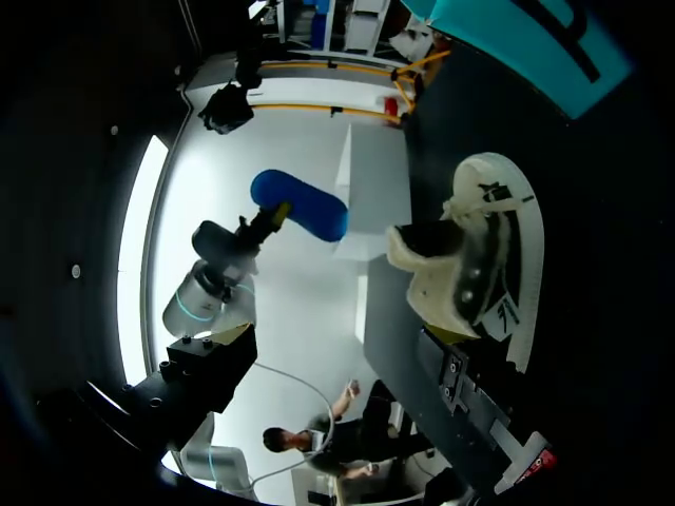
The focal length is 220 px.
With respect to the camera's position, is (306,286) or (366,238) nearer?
(366,238)

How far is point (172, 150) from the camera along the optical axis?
167.5 centimetres

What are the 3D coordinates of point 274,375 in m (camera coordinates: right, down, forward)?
(-0.498, 1.001, 1.515)

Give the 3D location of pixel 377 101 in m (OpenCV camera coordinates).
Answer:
(0.414, -1.550, 1.942)

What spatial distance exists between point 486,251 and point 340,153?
191.5 cm

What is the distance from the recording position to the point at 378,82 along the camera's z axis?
1.699 metres

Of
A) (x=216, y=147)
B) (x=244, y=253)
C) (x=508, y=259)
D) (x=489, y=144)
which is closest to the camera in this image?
(x=508, y=259)

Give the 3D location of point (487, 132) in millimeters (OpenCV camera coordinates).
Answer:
(192, -150, 208)

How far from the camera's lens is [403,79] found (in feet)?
4.948

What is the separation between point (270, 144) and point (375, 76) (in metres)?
1.253

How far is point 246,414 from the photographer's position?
1.413m

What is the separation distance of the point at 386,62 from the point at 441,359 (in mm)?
2454

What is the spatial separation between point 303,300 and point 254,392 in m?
0.910

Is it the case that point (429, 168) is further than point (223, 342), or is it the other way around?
point (429, 168)

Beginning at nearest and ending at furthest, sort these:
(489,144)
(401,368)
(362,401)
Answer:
(489,144), (401,368), (362,401)

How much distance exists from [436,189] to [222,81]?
243.6 cm

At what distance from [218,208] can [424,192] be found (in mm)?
1755

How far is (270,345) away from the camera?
1570 mm

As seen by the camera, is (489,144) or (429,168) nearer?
(489,144)

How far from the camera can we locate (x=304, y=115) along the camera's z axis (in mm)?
1909

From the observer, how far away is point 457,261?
0.490 feet

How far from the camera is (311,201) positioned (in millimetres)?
351

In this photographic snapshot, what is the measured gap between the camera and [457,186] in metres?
0.216
